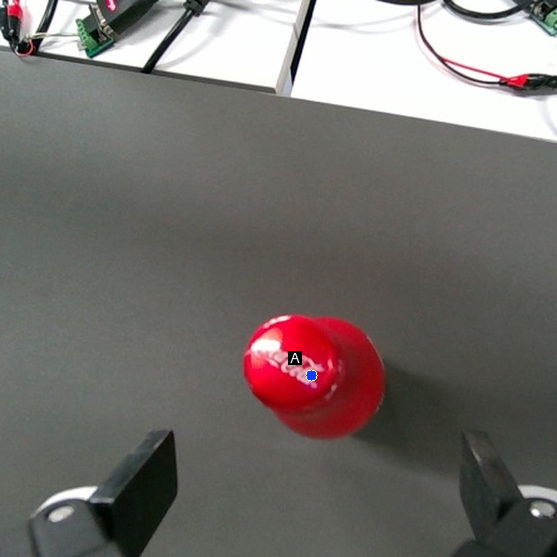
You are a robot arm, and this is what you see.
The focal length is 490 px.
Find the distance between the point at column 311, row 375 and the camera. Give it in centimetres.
around 13.6 centimeters
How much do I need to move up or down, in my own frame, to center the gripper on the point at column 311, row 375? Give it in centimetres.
up by 2.6 centimeters
